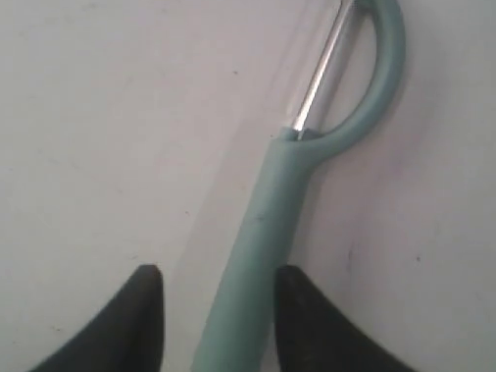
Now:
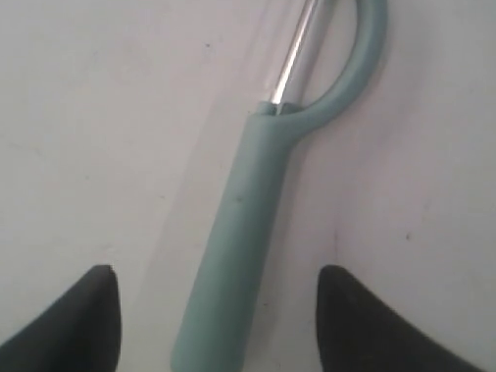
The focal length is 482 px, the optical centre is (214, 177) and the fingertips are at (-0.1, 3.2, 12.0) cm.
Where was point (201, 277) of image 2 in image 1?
[222, 289]
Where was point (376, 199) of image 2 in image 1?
[389, 222]
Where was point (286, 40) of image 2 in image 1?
[309, 70]
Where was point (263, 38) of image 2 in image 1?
[287, 68]
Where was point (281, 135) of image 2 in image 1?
[302, 160]
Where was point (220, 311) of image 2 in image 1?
[239, 322]
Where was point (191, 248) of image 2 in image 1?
[213, 263]
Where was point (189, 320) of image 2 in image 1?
[210, 328]
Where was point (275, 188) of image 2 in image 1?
[295, 210]
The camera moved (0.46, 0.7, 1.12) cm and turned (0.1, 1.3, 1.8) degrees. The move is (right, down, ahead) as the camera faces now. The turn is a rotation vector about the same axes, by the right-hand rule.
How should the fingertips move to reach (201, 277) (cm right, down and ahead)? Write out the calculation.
Same point in image 1: (222, 289)
Lens distortion: small
Without the rotation = (222, 289) rotated by (-0.1, -1.3, -1.8) degrees = (215, 290)
Shift in x = 215 - 201 = 14 px
Pixels from centre = 215 - 214 = 1 px
Depth = (focal length · move right - pixels from centre · move ahead) / shift = (482 · 0.46 - 1 · 1.12) / 14 = (221.72 - 1.12) / 14 = 220.6 / 14 = 15.8 cm
Right of the camera = (x - centre x) · depth / focal length = (201 - 214) · 15.8 / 482 = -0.4 cm
Down from the camera = (y - centre y) · depth / focal length = (277 - 177) · 15.8 / 482 = 3.3 cm
From the fingertips = (right, down, depth) - fingertips = (-0.4, 3.3, 15.8) - (-0.1, 3.2, 12.0) = (-0.3, 0.1, 3.8) cm
Would closing now pinch that exact spot? no
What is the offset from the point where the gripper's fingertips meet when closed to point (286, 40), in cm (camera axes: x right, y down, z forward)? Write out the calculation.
Same point in image 1: (309, 70)
Lens distortion: small
Without the rotation = (309, 70) rotated by (-0.1, -1.3, -1.8) degrees = (294, 69)
Shift in y = 69 - 40 = 29 px
Pixels from centre = 69 - 177 = -108 px
Depth = (focal length · move down - pixels from centre · move ahead) / shift = (482 · 0.7 - (-108) · 1.12) / 29 = (337.4 - (-120.96)) / 29 = 458.36 / 29 = 15.8 cm
Right of the camera = (x - centre x) · depth / focal length = (286 - 214) · 15.8 / 482 = 2.4 cm
Down from the camera = (y - centre y) · depth / focal length = (40 - 177) · 15.8 / 482 = -4.5 cm
From the fingertips = (right, down, depth) - fingertips = (2.4, -4.5, 15.8) - (-0.1, 3.2, 12.0) = (2.5, -7.7, 3.8) cm
Would closing now pinch that exact spot? no
